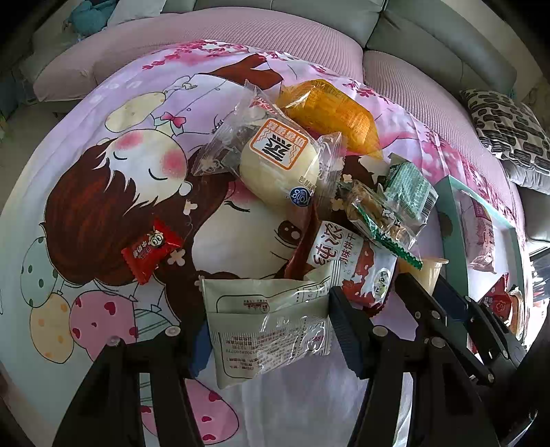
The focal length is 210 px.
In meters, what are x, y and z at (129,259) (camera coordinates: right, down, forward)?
(-0.092, 0.014, 0.112)

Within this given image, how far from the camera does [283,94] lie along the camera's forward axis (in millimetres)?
149

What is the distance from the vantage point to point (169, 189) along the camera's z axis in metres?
0.141

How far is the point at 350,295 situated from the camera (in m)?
0.121

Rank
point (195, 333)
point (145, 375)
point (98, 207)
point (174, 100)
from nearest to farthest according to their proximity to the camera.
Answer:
point (195, 333) → point (145, 375) → point (98, 207) → point (174, 100)

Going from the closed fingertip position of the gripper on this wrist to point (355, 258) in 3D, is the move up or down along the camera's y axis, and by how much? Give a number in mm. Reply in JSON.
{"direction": "up", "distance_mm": 21}

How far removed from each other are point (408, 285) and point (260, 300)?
11.1 centimetres

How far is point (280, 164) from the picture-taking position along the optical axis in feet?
0.406

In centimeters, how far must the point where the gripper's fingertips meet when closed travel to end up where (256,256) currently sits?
2.6

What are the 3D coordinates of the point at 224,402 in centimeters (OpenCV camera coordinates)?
(-3.1, 10.3, 10.0)

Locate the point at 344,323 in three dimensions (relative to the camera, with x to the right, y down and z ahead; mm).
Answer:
(32, 40, 87)

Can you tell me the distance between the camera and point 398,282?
0.137 metres

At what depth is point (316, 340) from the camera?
10.6cm

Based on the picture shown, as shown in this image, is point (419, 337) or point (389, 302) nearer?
point (419, 337)

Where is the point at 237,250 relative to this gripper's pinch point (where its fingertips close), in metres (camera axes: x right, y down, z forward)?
(-0.024, -0.026, 0.007)

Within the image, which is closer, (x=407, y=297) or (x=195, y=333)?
(x=195, y=333)

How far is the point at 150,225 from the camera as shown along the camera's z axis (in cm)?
12.9

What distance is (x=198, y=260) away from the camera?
13.0 centimetres

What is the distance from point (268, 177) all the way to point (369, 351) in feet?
0.359

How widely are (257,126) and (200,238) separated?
83mm

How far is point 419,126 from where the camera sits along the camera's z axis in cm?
25.5

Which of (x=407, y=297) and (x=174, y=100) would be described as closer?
(x=407, y=297)

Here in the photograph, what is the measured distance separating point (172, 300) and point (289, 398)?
9.9 cm

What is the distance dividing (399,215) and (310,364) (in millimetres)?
138

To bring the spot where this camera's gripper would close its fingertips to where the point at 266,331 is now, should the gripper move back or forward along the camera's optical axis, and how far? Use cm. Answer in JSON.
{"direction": "back", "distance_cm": 4.1}

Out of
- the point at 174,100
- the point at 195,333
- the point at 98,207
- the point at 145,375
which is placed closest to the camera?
the point at 195,333

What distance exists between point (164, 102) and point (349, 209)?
19.7 centimetres
